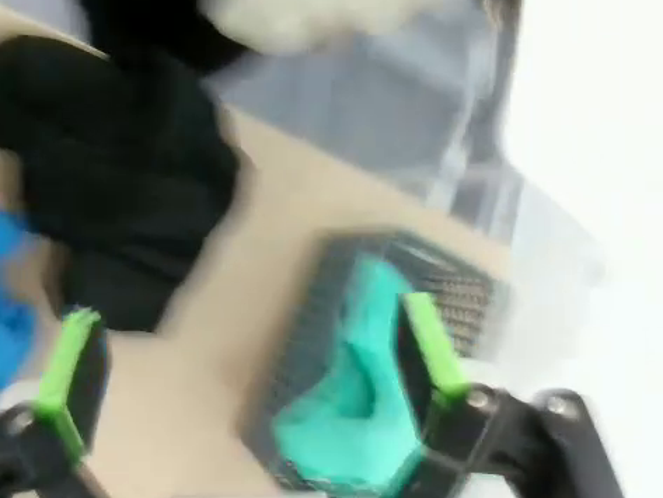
* **true width of the black garment at (131,167) (metres):** 0.198
* **depth at the black garment at (131,167) (metres):** 0.457
